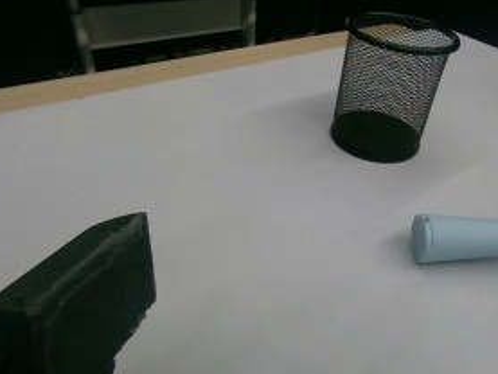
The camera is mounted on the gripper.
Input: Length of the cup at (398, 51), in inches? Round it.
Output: 5
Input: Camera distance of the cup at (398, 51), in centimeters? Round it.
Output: 27
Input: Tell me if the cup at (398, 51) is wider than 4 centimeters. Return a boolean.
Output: true
